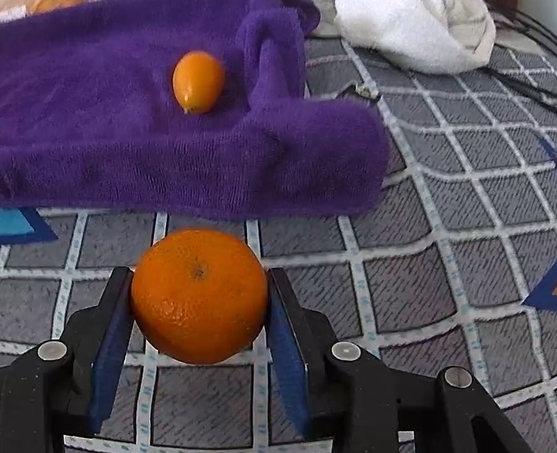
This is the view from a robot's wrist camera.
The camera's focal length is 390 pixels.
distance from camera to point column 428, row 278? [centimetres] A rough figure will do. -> 16 centimetres
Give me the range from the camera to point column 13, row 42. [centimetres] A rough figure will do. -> 27 centimetres
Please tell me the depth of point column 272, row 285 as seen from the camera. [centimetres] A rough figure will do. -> 11 centimetres
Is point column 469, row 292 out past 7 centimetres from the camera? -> yes
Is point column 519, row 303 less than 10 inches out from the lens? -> yes
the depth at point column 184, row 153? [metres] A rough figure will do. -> 0.16 metres
